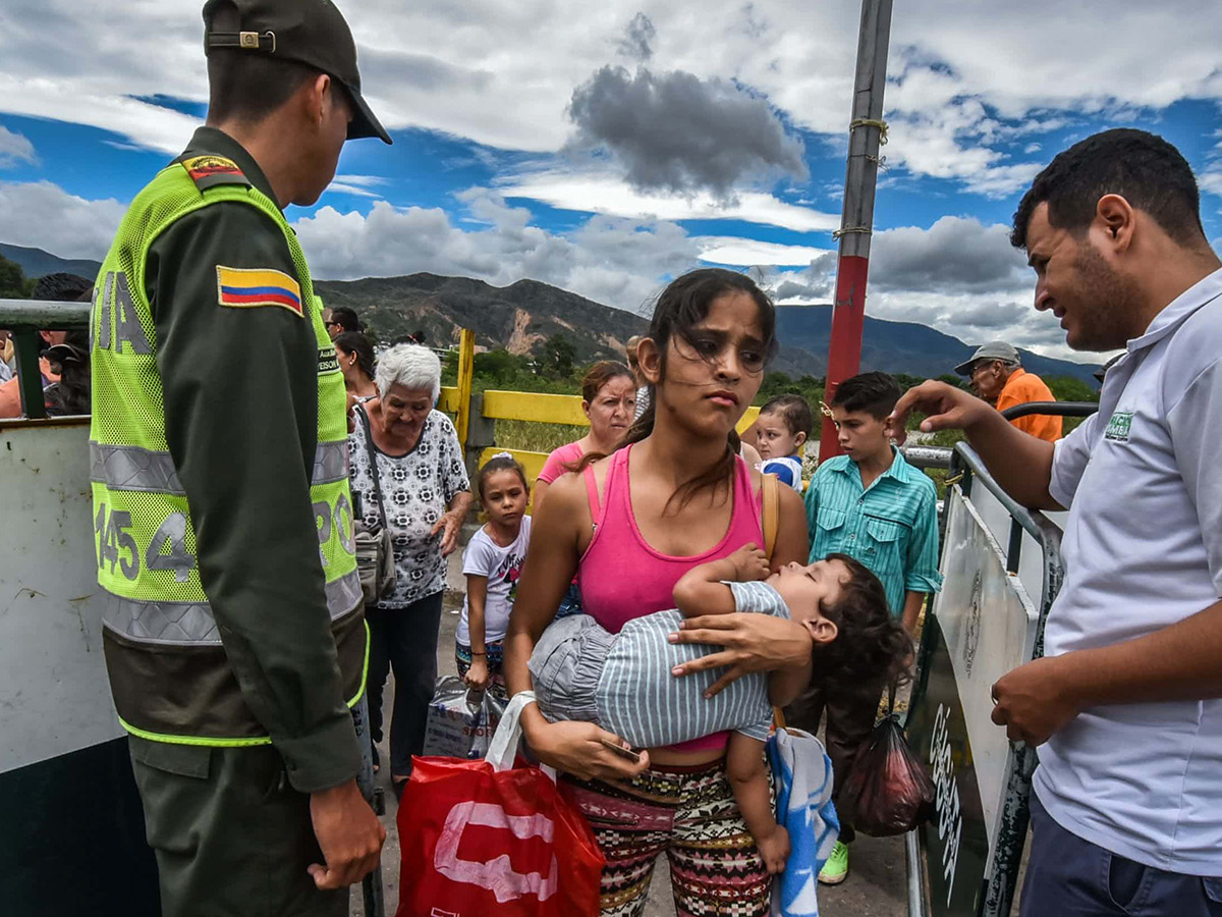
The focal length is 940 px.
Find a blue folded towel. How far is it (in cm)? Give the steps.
Pixel: (802, 818)
Endpoints: (800, 732), (802, 916)
Size in pixels = √((802 - 800)² + (916 - 732)²) = 184 px
Actual size ≈ 26.6 cm
Depth = focal length × actual size / size in pixels = 940 × 26.6 / 184 = 135.9 cm
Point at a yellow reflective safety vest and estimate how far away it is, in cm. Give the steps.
Pixel: (155, 498)
Endpoints: (165, 170), (209, 743)
Size in pixels = √((209 - 165)² + (743 - 170)²) = 575 px
Actual size ≈ 64.9 cm
Depth = focal length × actual size / size in pixels = 940 × 64.9 / 575 = 106.1 cm
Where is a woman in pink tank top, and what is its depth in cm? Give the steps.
Pixel: (637, 578)
Endpoints: (643, 901), (691, 274)
Size in pixels = √((691 - 643)² + (901 - 274)²) = 629 px
Actual size ≈ 87.5 cm
Depth = focal length × actual size / size in pixels = 940 × 87.5 / 629 = 130.8 cm
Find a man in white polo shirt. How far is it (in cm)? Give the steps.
Pixel: (1183, 548)
Endpoints: (1177, 151), (1197, 914)
Size in pixels = √((1197 - 1177)² + (914 - 151)²) = 763 px
Actual size ≈ 82.6 cm
Depth = focal length × actual size / size in pixels = 940 × 82.6 / 763 = 101.8 cm
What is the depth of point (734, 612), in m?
1.23
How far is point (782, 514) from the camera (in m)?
1.40
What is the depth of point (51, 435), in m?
1.33
